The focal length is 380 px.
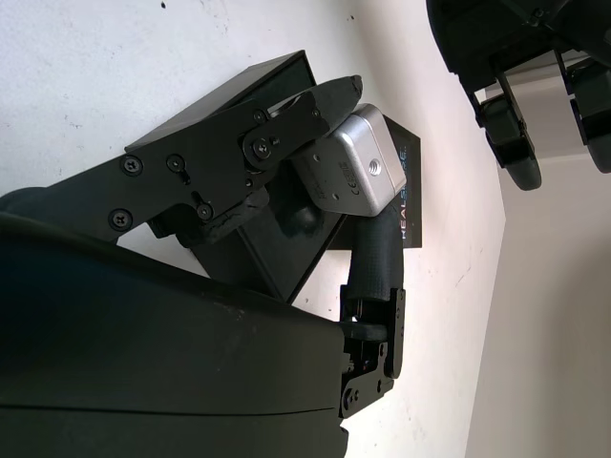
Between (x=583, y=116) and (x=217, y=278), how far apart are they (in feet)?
0.825

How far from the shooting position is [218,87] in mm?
187

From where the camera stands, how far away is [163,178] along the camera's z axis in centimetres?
7.7

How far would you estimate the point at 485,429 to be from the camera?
2.531ft

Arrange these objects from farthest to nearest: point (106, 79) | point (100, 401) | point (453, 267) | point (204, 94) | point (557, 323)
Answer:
1. point (557, 323)
2. point (453, 267)
3. point (204, 94)
4. point (106, 79)
5. point (100, 401)

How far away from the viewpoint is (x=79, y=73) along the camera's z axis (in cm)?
13.6

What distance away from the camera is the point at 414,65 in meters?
0.411

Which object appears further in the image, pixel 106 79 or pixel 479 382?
pixel 479 382

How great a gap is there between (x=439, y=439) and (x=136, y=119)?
0.539 meters

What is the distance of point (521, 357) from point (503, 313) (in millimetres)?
111

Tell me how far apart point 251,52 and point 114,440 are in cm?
20.2

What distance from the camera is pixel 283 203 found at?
16.7 cm

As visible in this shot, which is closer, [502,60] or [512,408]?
[502,60]

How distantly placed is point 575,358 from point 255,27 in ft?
3.455

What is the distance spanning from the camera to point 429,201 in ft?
1.503

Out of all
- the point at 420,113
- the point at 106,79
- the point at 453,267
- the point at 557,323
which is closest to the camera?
the point at 106,79

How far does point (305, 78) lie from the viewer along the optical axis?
182 mm

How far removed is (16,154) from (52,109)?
2.0 centimetres

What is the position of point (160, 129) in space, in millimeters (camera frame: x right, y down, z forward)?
(-63, -41, 153)

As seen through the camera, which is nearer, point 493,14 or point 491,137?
point 493,14

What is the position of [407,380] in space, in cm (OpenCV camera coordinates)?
(9.9, 16.0, 39.8)

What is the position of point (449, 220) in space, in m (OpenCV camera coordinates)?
(0.192, -0.013, 0.531)

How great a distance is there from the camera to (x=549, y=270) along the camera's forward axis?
1030 mm
